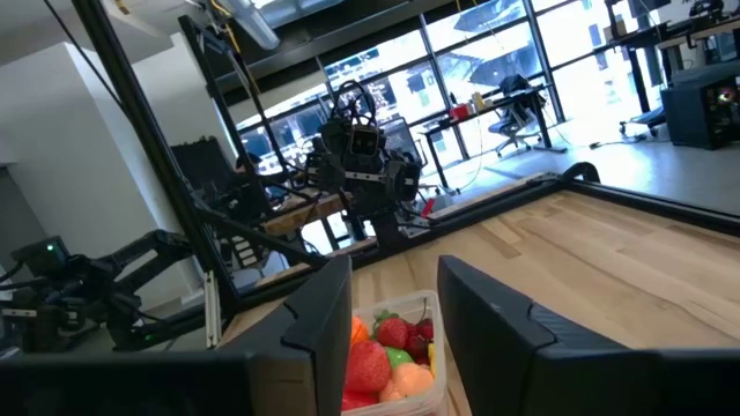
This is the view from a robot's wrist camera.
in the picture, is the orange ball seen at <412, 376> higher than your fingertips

no

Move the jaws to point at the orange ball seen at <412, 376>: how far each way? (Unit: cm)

2.6 cm right and 19.2 cm down

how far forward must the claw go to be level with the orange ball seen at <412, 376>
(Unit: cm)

15.4 cm

